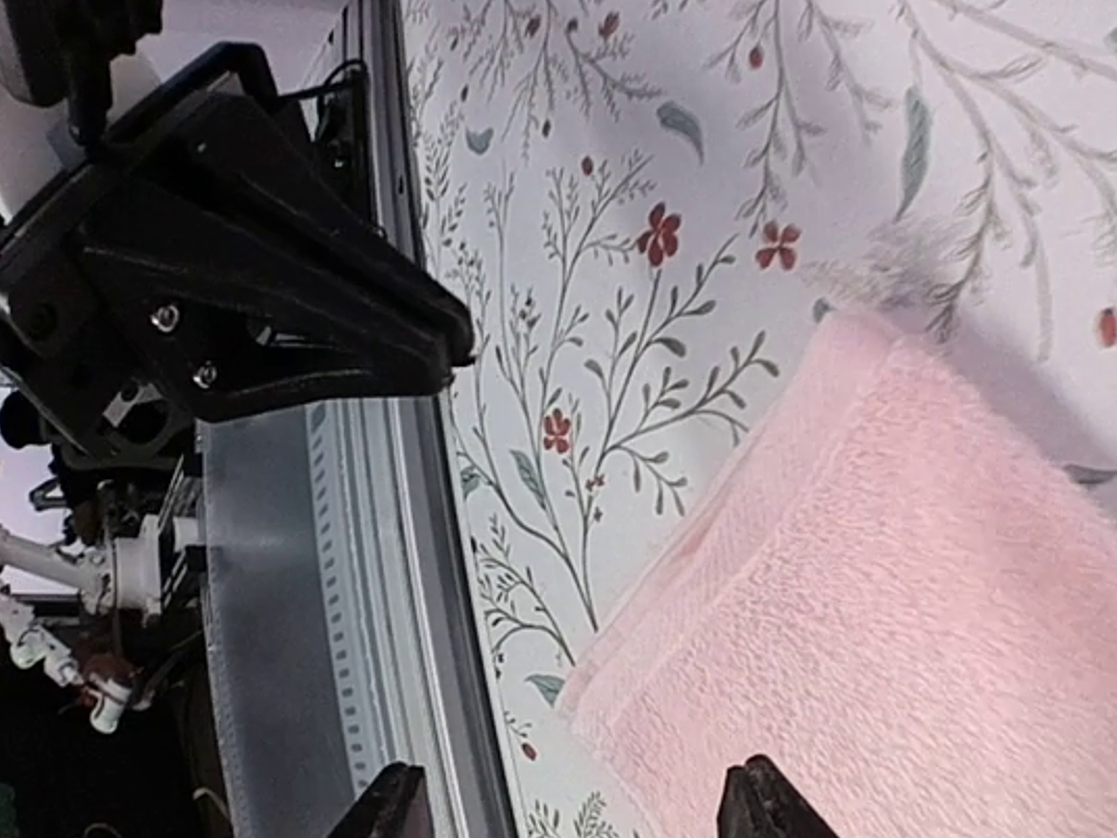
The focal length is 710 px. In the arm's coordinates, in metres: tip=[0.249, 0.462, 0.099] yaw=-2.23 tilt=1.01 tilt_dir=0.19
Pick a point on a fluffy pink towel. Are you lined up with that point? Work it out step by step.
Fluffy pink towel: at (892, 609)
Going straight down, the gripper lands at: (867, 683)
Offset right in the image ≈ 0.007 m
Offset up in the image ≈ 0.018 m
Image right, in the arm's axes = (cos(yaw), sin(yaw)) = (cos(-2.23), sin(-2.23)) = (-0.612, -0.790)
Image up, in the arm's axes = (-sin(yaw), cos(yaw)) = (0.790, -0.612)
Move = offset right * image right + offset up * image up = 0.007 * (-0.612, -0.790) + 0.018 * (0.790, -0.612) = (0.010, -0.017) m
Target = tip + move = (0.249, 0.462) + (0.010, -0.017) = (0.259, 0.445) m
Length of the move = sqrt(0.010^2 + (-0.017)^2) = 0.01972 m
Lined up (within 0.02 m)? 0.01972 < 0.02, so yes
